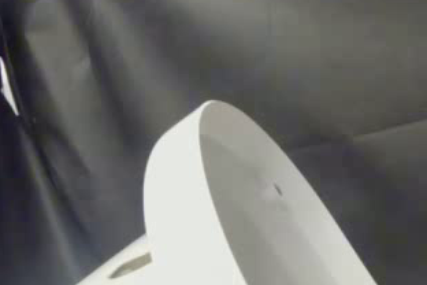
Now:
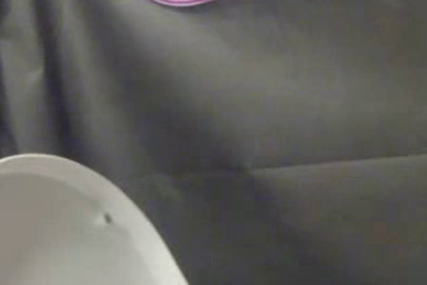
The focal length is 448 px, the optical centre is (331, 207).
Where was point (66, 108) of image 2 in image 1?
[119, 101]
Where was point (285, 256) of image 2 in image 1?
[399, 221]
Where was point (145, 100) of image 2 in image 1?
[219, 79]
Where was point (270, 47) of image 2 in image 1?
[350, 10]
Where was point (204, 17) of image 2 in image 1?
out of view
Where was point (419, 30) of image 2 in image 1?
out of view
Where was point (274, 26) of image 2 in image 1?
out of view
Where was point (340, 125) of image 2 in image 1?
out of view
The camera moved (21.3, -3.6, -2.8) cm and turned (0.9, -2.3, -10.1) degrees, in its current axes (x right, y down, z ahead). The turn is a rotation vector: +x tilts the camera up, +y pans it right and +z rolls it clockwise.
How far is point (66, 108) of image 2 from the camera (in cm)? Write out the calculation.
In image 1: (119, 101)
Lens distortion: too large to triangulate
Depth ≈ 70.2 cm
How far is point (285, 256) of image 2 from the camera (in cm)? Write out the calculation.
In image 1: (399, 221)
Lens distortion: too large to triangulate
Depth ≈ 75.8 cm
